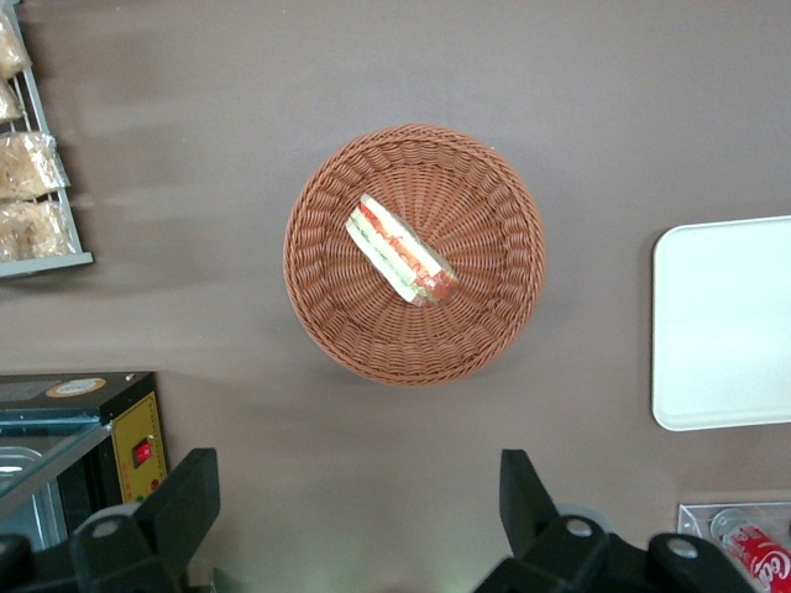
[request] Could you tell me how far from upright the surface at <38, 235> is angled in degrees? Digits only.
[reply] 79
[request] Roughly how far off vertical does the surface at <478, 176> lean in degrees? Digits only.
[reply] 30
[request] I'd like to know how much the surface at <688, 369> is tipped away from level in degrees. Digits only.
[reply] 0
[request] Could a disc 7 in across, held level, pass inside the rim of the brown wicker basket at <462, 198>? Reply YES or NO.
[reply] YES
